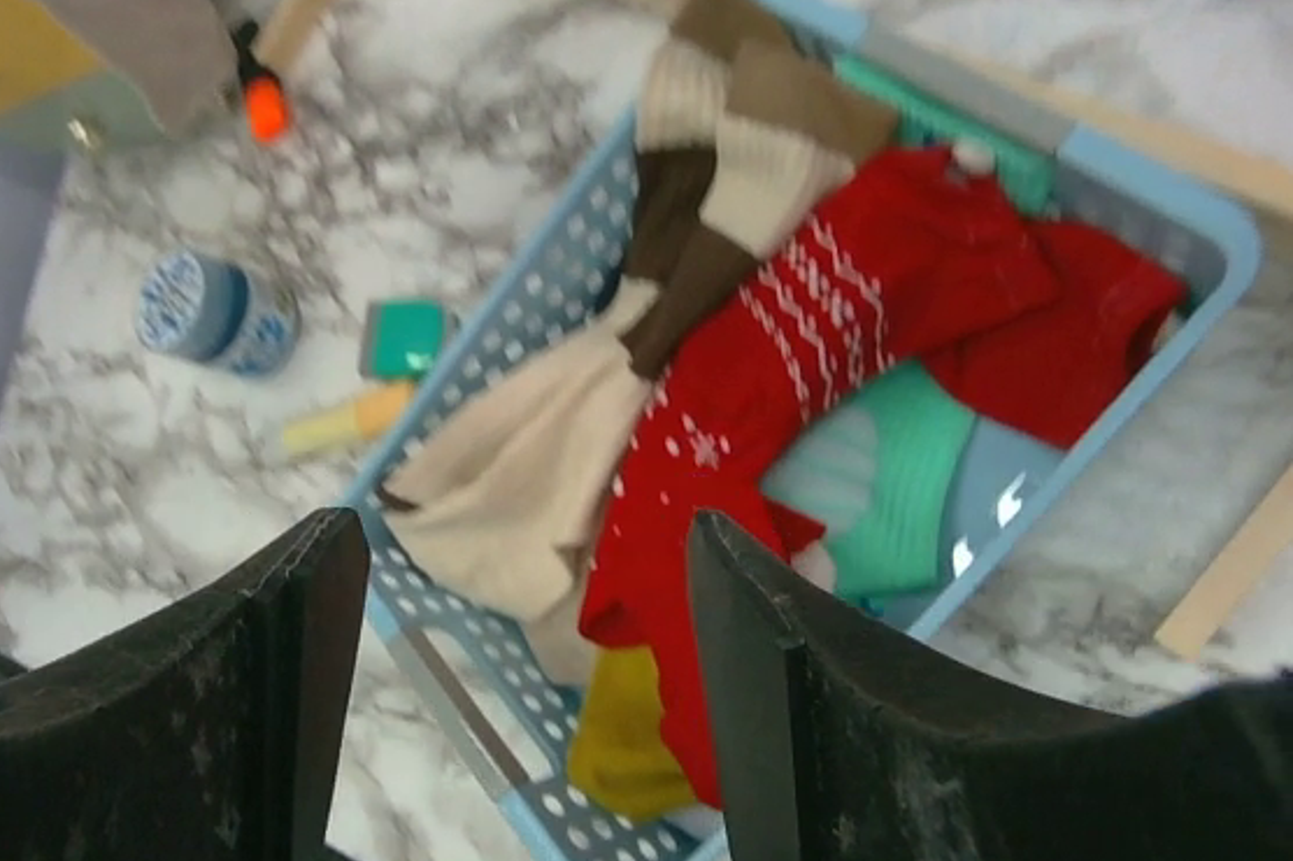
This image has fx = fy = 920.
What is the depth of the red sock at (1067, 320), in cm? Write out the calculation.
True size ≈ 7.5 cm
Edges: (989, 418), (1126, 248)
Size in pixels = sqrt((1126 - 989)^2 + (418 - 248)^2) = 218 px
Depth = focal length * true size / size in pixels = 920 * 7.5 / 218 = 31.7 cm
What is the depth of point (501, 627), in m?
0.415
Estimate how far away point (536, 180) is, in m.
0.485
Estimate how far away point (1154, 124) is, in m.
0.312
